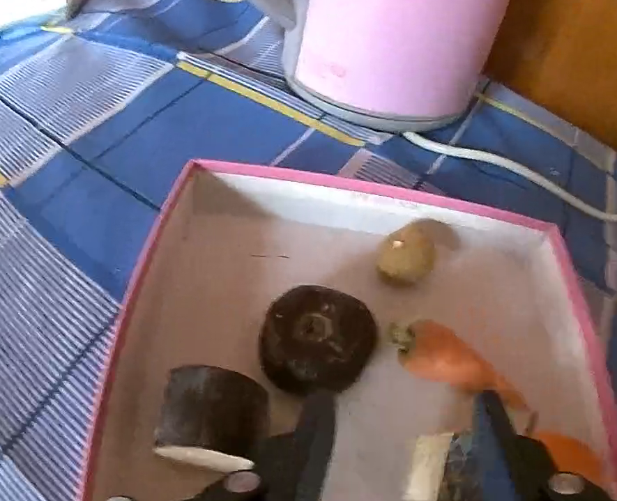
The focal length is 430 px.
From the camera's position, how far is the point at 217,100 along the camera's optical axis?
27.6 centimetres

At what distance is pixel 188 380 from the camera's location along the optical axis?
0.123m

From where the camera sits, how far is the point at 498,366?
171mm

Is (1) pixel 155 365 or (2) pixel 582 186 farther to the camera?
(2) pixel 582 186

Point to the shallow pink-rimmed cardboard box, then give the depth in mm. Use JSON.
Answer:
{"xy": [573, 276], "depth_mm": 178}

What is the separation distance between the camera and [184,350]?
16.2 centimetres

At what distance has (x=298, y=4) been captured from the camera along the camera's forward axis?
244 mm

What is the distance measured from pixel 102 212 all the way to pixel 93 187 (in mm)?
23

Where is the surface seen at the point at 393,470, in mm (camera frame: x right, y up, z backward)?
(28, -80, -139)

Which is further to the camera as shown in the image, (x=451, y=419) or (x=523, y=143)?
(x=523, y=143)

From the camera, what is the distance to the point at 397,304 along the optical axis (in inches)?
7.37

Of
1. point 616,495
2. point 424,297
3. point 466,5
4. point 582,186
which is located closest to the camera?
point 616,495

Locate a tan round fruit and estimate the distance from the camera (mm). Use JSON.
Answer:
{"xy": [407, 256], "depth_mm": 184}

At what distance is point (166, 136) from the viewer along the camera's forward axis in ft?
0.824

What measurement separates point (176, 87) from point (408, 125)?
6.51 inches

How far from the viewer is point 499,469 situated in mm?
75

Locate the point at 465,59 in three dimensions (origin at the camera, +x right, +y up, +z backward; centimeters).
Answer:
(9.6, 12.8, -24.8)

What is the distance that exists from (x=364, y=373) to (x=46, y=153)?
23.9 cm

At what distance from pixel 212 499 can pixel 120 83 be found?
306 mm
